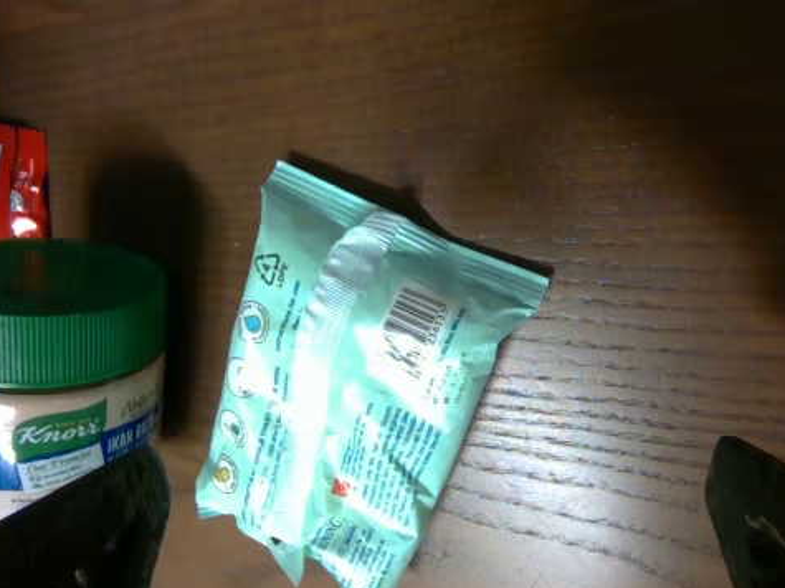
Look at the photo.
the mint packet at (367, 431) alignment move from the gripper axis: 0.7 inches to the left; 1.0 inches down
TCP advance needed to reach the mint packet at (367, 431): 1.9 inches
